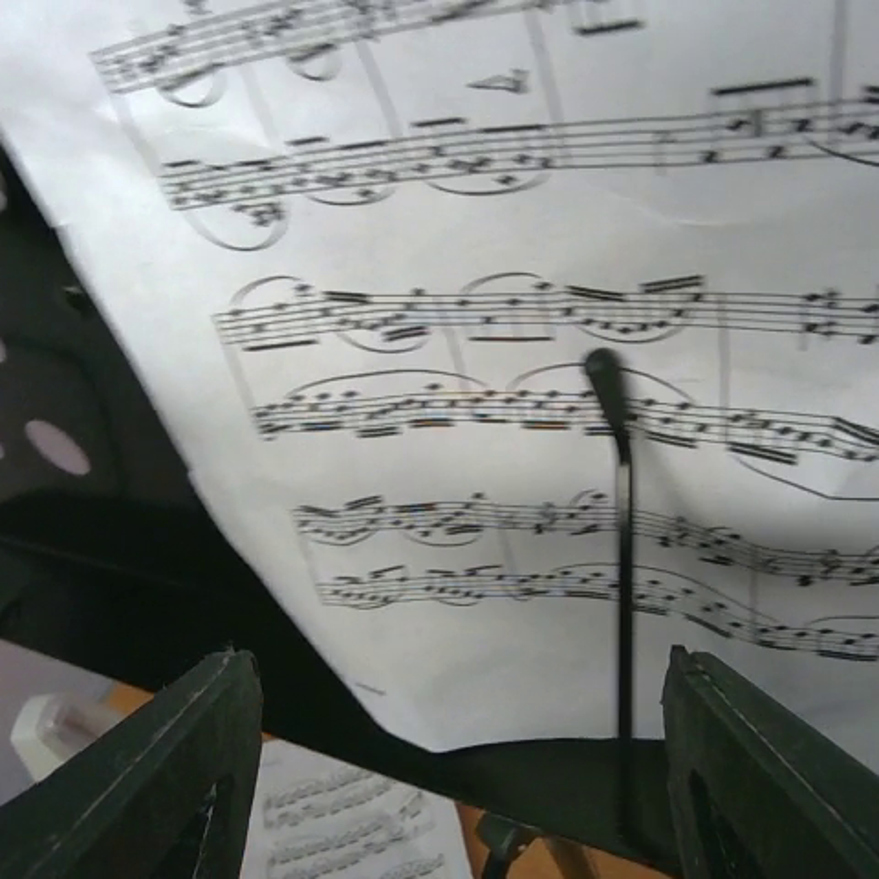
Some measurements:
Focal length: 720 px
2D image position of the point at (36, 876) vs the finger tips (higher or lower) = lower
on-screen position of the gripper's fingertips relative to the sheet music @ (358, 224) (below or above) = below
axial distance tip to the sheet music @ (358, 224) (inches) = 1.8
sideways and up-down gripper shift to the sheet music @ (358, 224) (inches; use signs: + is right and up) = (-0.7, +2.1)
